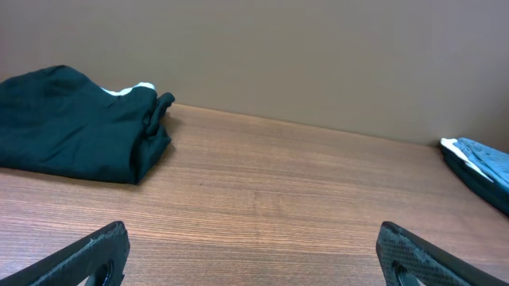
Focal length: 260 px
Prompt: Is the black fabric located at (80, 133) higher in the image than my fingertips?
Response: Yes.

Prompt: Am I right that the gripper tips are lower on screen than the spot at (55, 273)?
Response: No.

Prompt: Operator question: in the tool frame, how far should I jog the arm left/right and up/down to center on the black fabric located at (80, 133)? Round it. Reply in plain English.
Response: In gripper coordinates, pointing the fingers straight at the black fabric located at (80, 133) calls for a shift of 24 centimetres left and 7 centimetres down.

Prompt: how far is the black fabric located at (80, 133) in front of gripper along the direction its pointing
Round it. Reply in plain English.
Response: The forward distance from the fingertips along the gripper's pointing direction to the black fabric located at (80, 133) is 25 centimetres.

